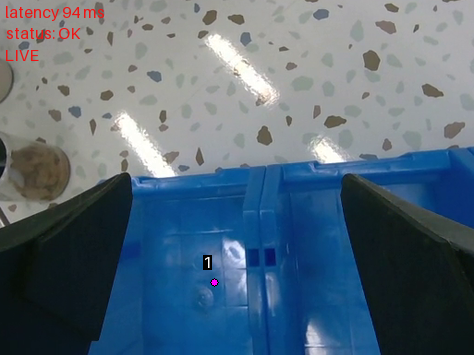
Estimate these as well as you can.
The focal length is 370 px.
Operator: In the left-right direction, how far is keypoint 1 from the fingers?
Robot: Left: 22 millimetres
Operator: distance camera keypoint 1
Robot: 343 millimetres
